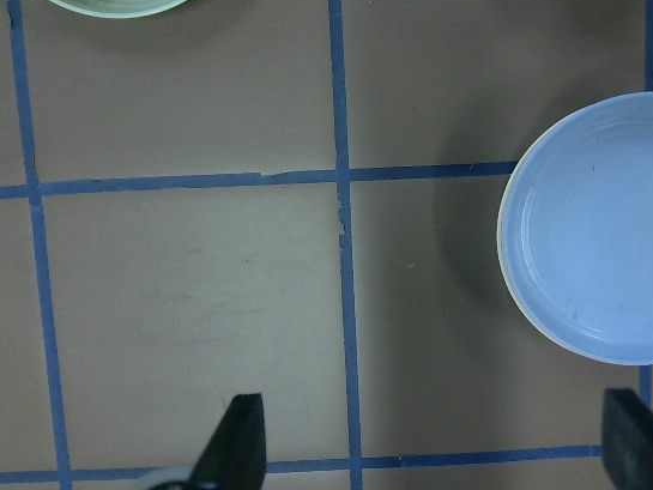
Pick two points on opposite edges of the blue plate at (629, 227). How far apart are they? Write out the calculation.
Real size ≈ 20.7 cm
Opposite edges: (631, 94), (631, 364)
Size in pixels = 364 - 94 = 270 px
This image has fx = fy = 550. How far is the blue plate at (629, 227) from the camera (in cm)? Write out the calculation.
Distance from the camera = focal length · real size / size in pixels = 550 · 20.7 / 270 = 42.2 cm
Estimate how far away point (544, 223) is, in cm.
43.5
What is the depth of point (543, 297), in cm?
43.8
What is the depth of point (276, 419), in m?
0.460
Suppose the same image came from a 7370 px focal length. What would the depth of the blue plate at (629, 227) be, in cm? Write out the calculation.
Distance from the camera = focal length · real size / size in pixels = 7370 · 20.7 / 270 = 565.0 cm
